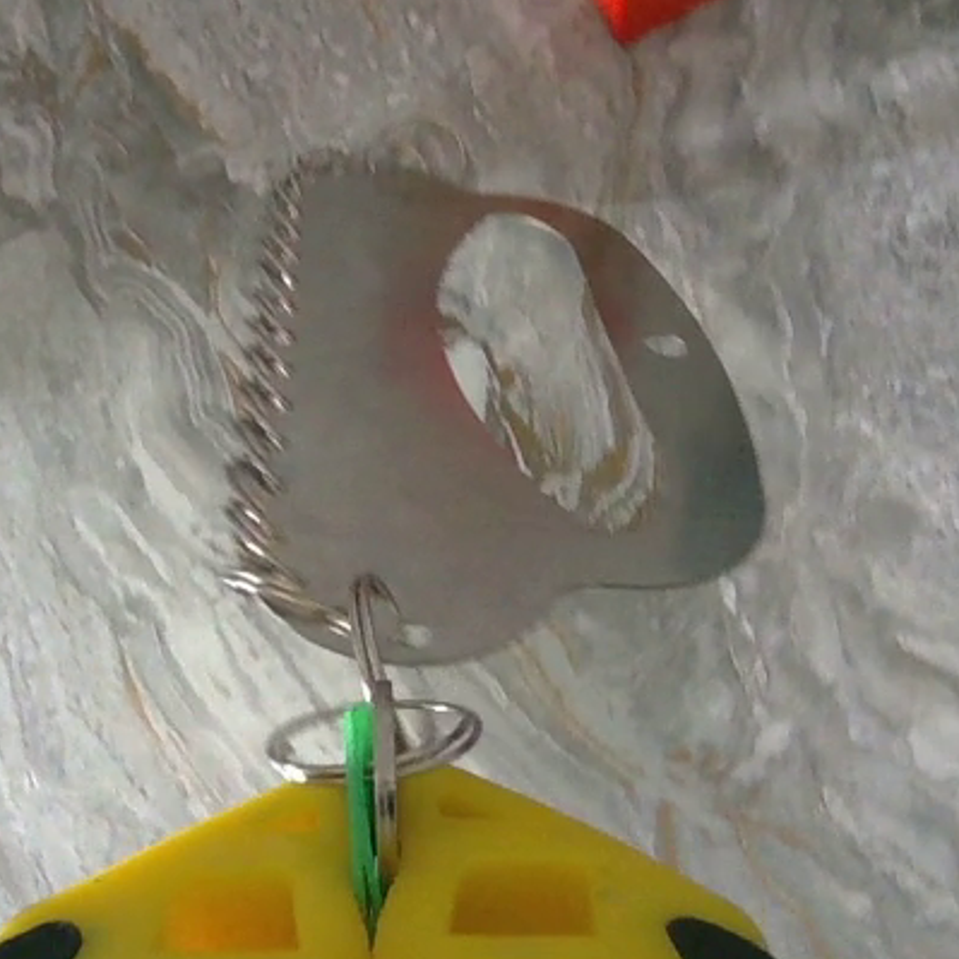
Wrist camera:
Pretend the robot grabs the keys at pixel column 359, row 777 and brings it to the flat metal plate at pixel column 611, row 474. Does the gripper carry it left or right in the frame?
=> right
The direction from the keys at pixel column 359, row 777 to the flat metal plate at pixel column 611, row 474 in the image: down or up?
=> up
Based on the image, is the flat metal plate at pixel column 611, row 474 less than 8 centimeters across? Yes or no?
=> no
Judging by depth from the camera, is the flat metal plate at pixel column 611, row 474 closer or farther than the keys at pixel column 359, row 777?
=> farther
